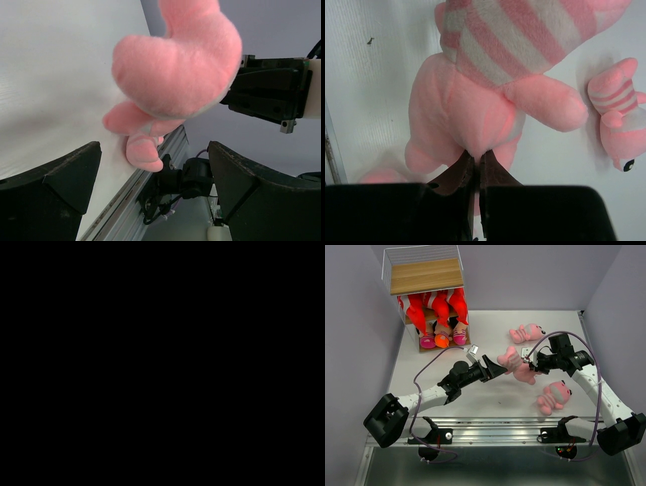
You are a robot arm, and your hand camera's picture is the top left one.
Query: What's the lateral misalignment of the toy @ (175, 75) relative to the jaws, in centimetres? Digits only. Use signs: + is right.
Result: 1.4
Query: How far ahead, along the approach direction, is the toy @ (175, 75) from the gripper fingers, in centimetres? Digits only.
Result: 1.0
